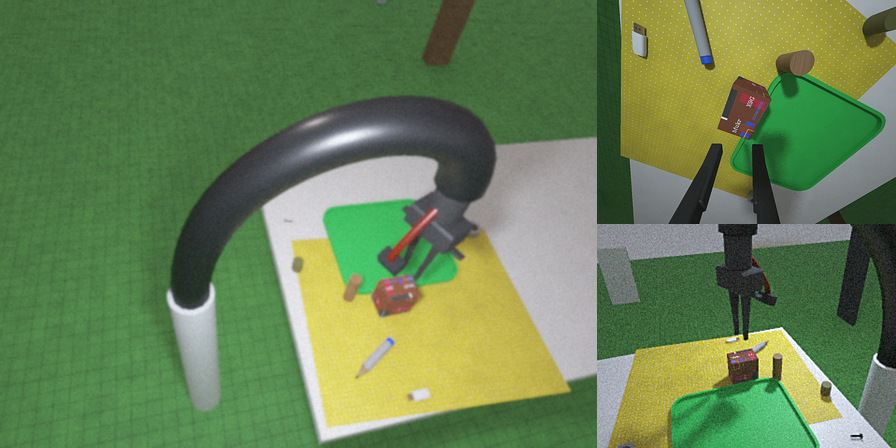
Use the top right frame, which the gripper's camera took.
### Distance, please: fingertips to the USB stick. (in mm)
221 mm

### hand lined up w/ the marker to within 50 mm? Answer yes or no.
no

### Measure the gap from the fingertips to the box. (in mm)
58 mm

